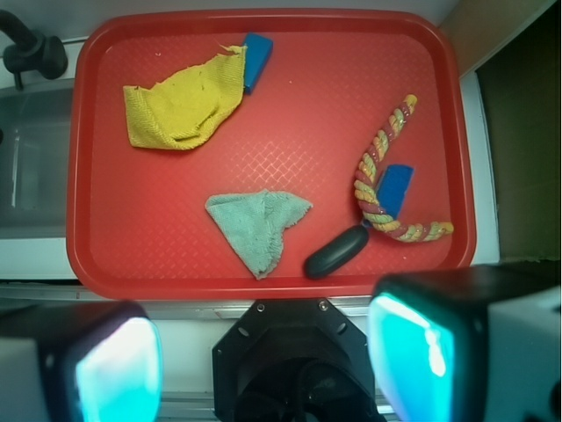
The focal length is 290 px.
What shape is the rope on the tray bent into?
The rope is bent into a curve, roughly like a letter C or L.
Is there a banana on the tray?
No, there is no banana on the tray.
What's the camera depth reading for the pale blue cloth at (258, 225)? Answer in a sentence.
That's 10.8 inches.
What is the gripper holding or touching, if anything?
Nothing.
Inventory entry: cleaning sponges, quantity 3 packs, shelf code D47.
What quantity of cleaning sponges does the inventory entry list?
The entry lists 3 packs of cleaning sponges.
